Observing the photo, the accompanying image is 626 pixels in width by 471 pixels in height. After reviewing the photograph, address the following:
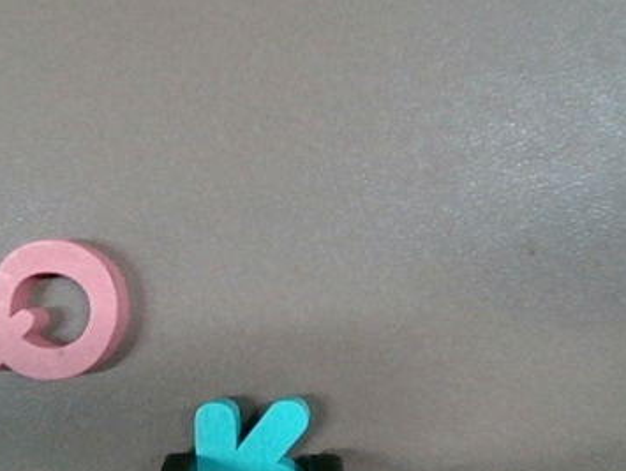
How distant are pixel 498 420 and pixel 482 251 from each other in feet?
0.128

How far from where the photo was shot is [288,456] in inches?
6.23

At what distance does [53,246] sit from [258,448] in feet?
0.215

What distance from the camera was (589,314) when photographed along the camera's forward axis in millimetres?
157

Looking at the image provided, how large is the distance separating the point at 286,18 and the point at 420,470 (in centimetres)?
11.1

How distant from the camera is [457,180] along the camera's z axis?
0.160m

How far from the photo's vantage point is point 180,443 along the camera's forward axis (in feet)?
0.526

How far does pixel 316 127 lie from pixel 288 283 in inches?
1.47

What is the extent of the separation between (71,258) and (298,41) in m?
0.074

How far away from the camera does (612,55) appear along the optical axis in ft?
0.526

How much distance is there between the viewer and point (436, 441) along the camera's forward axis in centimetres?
15.7

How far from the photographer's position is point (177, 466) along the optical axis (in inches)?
5.84

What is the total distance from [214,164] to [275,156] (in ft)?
0.049

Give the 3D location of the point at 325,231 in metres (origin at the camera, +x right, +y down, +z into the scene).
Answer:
(0.003, -0.001, 0.161)

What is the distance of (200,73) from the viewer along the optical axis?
0.541ft

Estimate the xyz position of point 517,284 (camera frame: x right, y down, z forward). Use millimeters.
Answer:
(47, 11, 158)

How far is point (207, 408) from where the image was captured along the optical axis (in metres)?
0.150

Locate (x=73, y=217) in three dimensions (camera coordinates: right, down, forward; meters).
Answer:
(-0.058, -0.004, 0.165)
